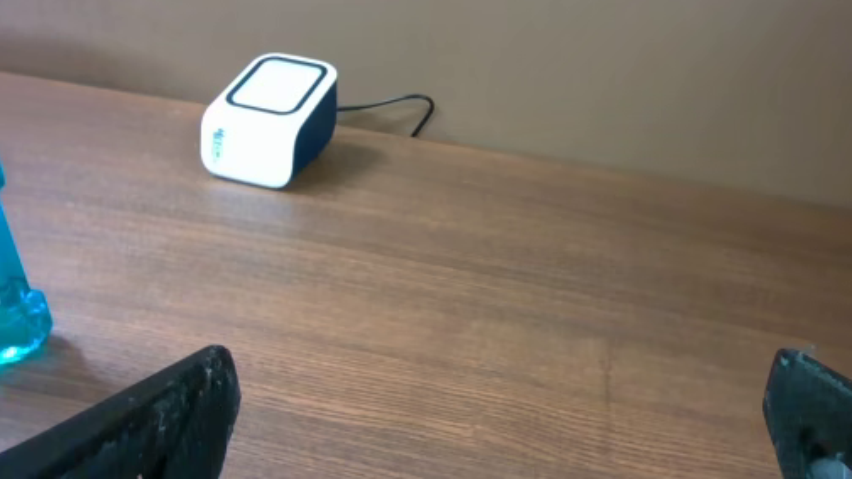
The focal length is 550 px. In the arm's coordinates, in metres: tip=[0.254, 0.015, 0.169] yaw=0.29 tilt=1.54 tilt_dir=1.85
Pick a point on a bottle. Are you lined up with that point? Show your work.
Bottle: at (9, 320)
Spot straight below the gripper: below the picture
Gap right in the picture ≈ -0.237 m
Gap up in the picture ≈ 0.148 m
Picture right, in the arm's axes = (cos(yaw), sin(yaw)) = (cos(0.29), sin(0.29)) = (0.958, 0.286)
Picture up, in the arm's axes = (-sin(yaw), cos(yaw)) = (-0.286, 0.958)
Move = gap right · picture right + gap up · picture up = -0.237 · (0.958, 0.286) + 0.148 · (-0.286, 0.958) = (-0.269, 0.074) m
Goal = tip + move = (0.254, 0.015) + (-0.269, 0.074) = (-0.015, 0.089) m
Distance to move = √((-0.269)² + 0.074²) = 0.279 m
Lined up (within 0.02 m)? 0.279 ≥ 0.02, so no
